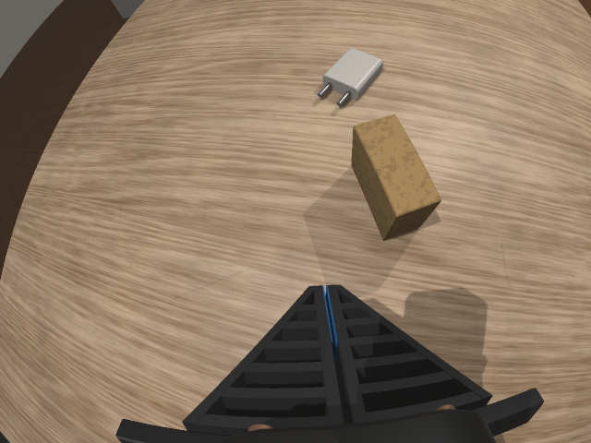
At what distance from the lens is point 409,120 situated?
0.223 meters

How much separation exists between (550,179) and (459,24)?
208 millimetres

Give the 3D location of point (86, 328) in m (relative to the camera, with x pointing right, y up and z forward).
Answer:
(-0.183, -0.093, 0.205)

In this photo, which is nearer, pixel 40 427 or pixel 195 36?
pixel 40 427

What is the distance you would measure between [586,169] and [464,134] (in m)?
0.144

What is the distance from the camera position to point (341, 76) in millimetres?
228

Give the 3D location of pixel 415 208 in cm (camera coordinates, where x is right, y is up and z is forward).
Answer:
(6.3, 0.7, 14.8)

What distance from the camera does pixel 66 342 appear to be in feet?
0.665

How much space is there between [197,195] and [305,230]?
0.092m

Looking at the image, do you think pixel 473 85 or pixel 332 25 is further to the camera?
pixel 332 25

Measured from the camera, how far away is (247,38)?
0.935 feet

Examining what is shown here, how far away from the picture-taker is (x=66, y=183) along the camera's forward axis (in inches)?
10.26

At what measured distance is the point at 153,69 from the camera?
0.294 metres

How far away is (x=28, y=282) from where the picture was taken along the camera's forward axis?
0.230m

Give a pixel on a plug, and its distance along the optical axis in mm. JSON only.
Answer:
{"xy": [351, 75], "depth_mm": 227}

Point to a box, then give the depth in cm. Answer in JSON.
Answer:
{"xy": [391, 176], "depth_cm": 15.5}

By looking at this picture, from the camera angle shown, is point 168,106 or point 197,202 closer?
point 197,202

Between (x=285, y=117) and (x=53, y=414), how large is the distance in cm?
36.7

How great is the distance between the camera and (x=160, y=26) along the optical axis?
0.331 metres
